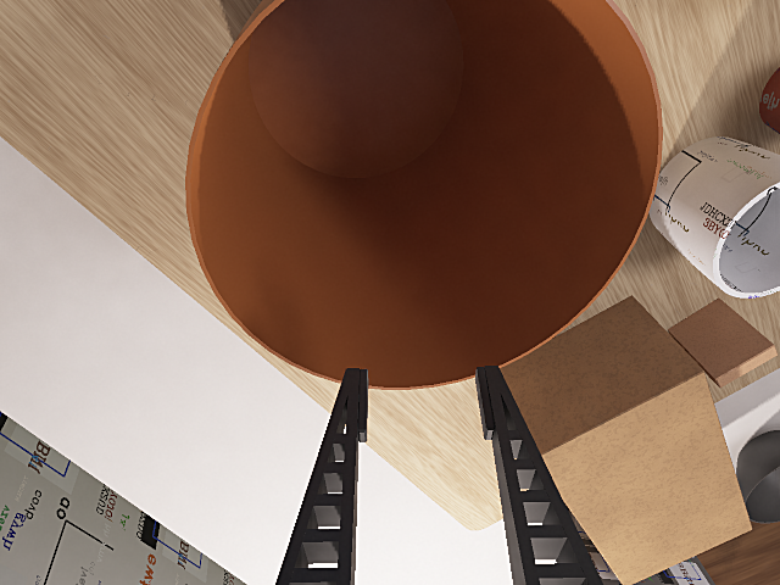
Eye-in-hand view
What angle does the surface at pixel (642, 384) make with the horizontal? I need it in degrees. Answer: 90
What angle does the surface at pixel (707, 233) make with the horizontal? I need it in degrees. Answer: 89
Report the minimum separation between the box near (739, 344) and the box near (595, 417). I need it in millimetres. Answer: 16
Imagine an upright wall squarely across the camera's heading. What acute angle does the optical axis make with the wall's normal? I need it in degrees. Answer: 55
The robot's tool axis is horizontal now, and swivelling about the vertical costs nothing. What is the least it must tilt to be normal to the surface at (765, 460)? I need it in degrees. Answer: 24
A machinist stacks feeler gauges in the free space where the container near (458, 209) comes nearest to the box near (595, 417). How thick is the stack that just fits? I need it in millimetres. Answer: 186
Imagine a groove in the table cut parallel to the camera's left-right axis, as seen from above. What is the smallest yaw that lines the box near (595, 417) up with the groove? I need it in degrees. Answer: 60
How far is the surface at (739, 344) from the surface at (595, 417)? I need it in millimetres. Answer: 136
